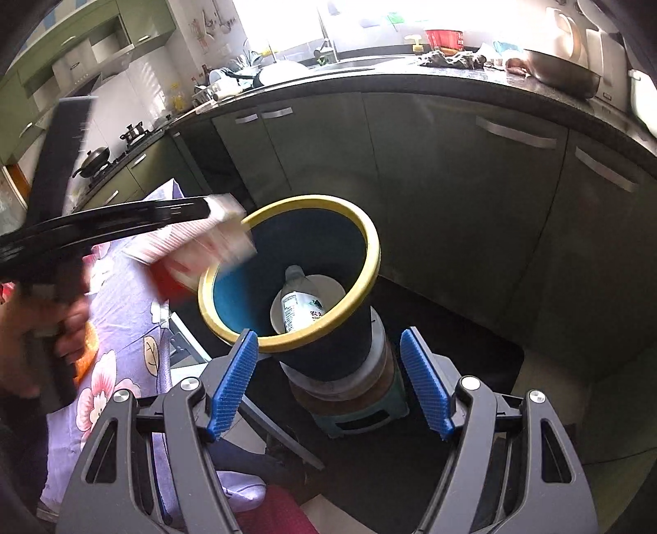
Does the gap between the lens and the point at (217, 403) exceed 3.6 inches?
no

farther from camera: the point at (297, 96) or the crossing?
no crossing visible

22 inches — is the plastic bottle seen at (302, 304) closer than that to the camera?
yes

So how far away from us is the carton in this picture?
roughly 7.6 inches

